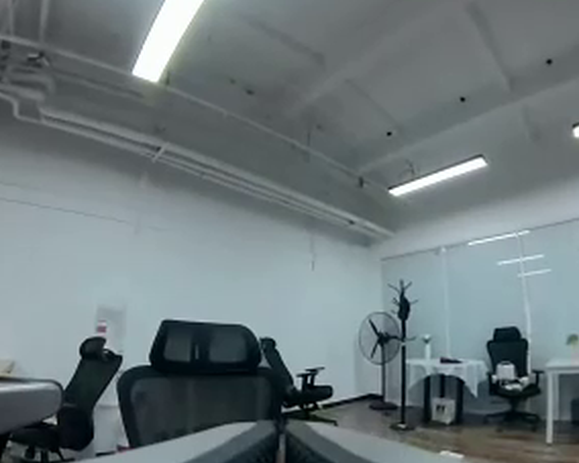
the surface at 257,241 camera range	377 cm
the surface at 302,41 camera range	283 cm
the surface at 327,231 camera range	465 cm
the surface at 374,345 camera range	430 cm
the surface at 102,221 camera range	267 cm
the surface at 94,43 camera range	247 cm
